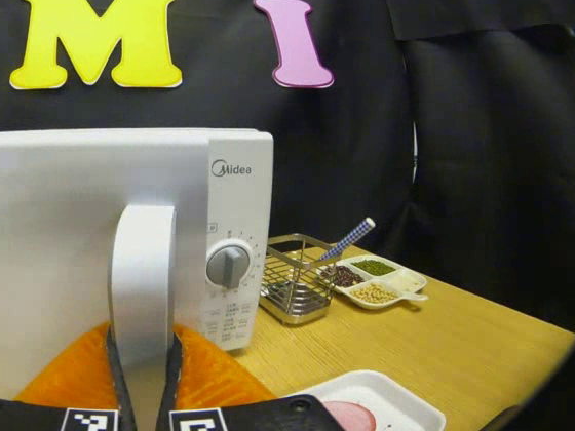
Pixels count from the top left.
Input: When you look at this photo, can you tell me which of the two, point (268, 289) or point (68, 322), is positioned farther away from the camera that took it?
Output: point (268, 289)
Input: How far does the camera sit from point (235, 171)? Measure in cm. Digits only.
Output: 25.0
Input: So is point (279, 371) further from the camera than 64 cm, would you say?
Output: No
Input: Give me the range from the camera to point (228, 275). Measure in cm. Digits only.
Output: 26.3
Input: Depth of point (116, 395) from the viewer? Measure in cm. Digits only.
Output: 7.7
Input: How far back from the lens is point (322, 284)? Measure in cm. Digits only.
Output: 44.5
